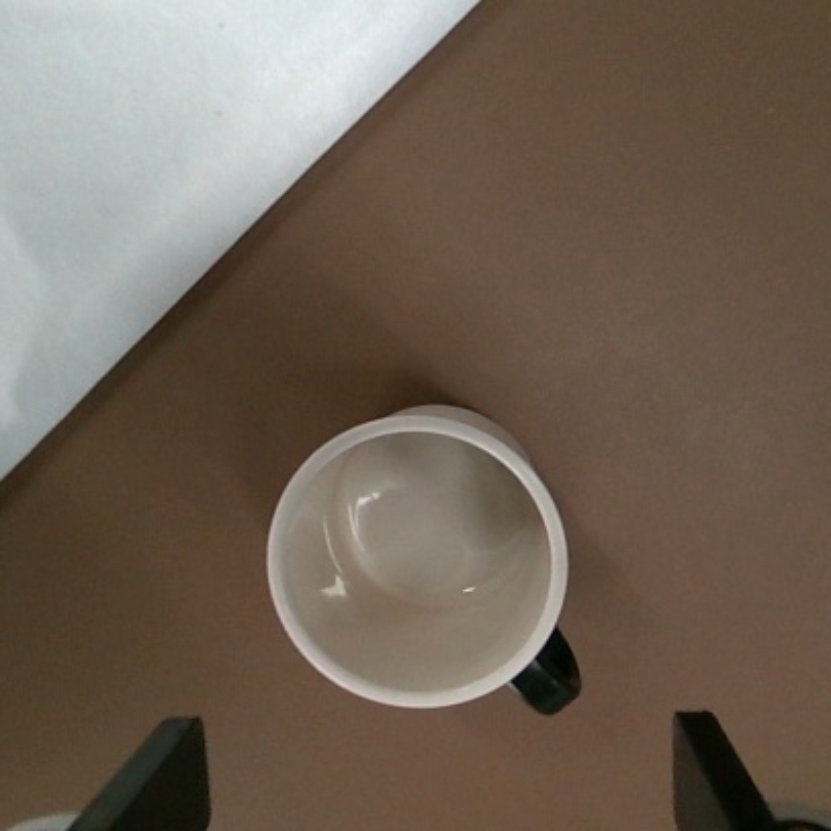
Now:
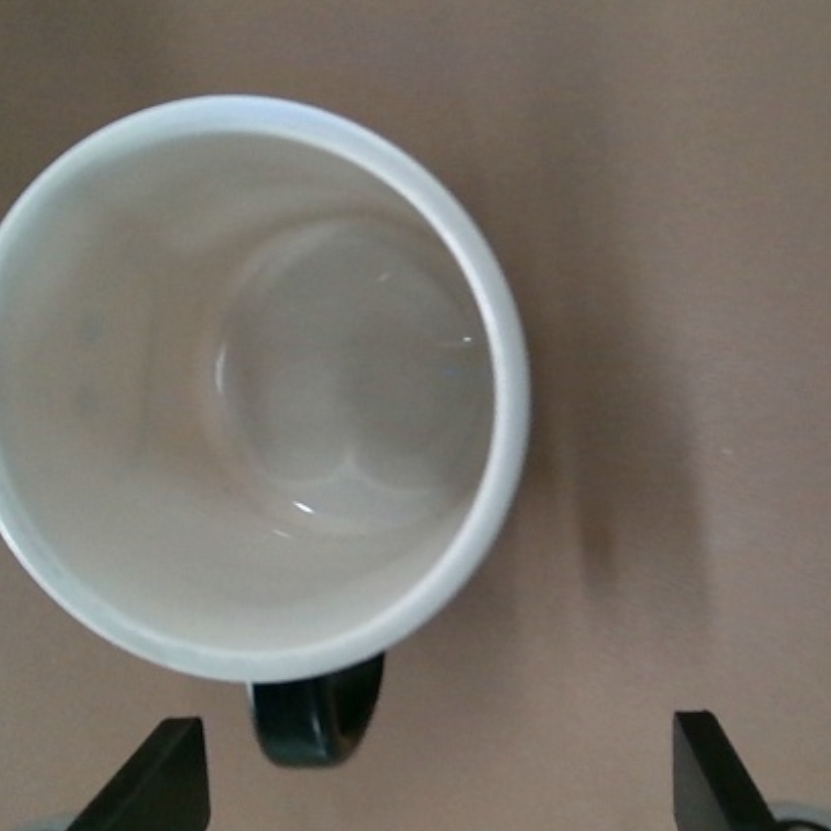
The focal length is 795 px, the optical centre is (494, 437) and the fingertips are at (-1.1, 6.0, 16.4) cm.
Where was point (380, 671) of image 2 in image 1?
[564, 640]
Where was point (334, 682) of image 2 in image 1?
[545, 657]
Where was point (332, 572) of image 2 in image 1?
[507, 608]
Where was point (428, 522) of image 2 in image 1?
[531, 551]
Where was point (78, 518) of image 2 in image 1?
[380, 666]
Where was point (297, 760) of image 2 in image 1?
[557, 703]
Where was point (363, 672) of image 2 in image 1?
[553, 646]
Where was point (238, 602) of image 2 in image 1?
[480, 651]
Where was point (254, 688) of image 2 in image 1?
[512, 682]
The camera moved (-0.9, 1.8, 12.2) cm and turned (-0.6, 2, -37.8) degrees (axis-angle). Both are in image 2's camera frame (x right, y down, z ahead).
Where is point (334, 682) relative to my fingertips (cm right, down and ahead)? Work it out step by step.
Match in image 1: (545, 657)
Lens distortion: small
Corrected for the turn = (545, 657) rotated by (0.6, -2, 37.8) degrees = (376, 625)
Disparity in y = 625 - 682 = -57 px
Pixels from centre = 625 - 437 = 188 px
Depth = (focal length * move down - pixels from centre * move ahead) / disparity = (795 * 1.8 - 188 * 12.2) / (-57) = (1431 - 2293.6) / (-57) = -862.6 / (-57) = 15.1 cm
Right of the camera = (x - centre x) * depth / focal length = (334 - 494) * 15.1 / 795 = -3.0 cm
Down from the camera = (y - centre y) * depth / focal length = (682 - 437) * 15.1 / 795 = 4.7 cm
Offset = (right, down, depth) - fingertips = (-3.0, 4.7, 15.1) - (-1.1, 6.0, 16.4) = (-1.9, -1.3, -1.3) cm
Would the fingertips close on that exact spot? maybe
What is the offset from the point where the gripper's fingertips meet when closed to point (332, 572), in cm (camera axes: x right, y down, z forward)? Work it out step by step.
Match in image 1: (507, 608)
Lens distortion: small
Corrected for the turn = (507, 608) rotated by (0.6, -2, 37.8) degrees = (376, 564)
Disparity in x = 376 - 332 = 44 px
Pixels from centre = 376 - 494 = -118 px
Depth = (focal length * move right - pixels from centre * move ahead) / disparity = (795 * (-0.9) - (-118) * 12.2) / 44 = (-715.5 - (-1439.6)) / 44 = 724.1 / 44 = 16.5 cm
Right of the camera = (x - centre x) * depth / focal length = (332 - 494) * 16.5 / 795 = -3.4 cm
Down from the camera = (y - centre y) * depth / focal length = (572 - 437) * 16.5 / 795 = 2.8 cm
Offset = (right, down, depth) - fingertips = (-3.4, 2.8, 16.5) - (-1.1, 6.0, 16.4) = (-2.3, -3.2, 0.1) cm
Would the fingertips close on that exact spot? no
